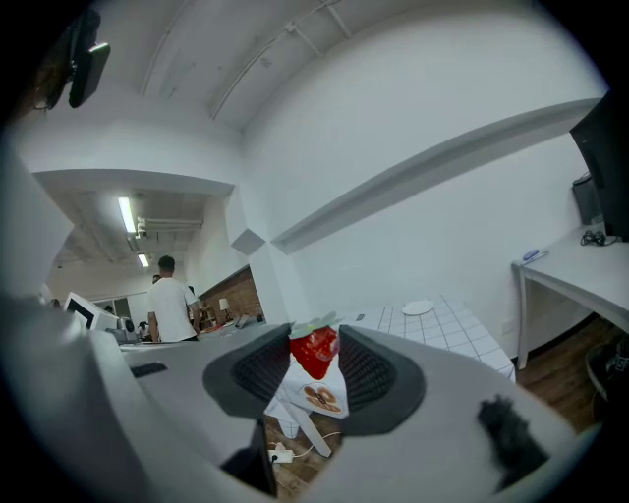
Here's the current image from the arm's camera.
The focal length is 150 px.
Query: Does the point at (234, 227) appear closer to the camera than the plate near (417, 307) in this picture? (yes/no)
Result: No.
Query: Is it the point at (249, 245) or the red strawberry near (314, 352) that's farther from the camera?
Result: The point at (249, 245).
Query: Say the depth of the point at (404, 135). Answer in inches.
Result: ~23.9 inches.
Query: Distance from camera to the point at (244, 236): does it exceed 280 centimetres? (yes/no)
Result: No.
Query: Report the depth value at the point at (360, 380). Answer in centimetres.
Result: ~7.4 centimetres.
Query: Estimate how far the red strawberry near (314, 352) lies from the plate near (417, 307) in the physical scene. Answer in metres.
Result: ~0.748 metres.
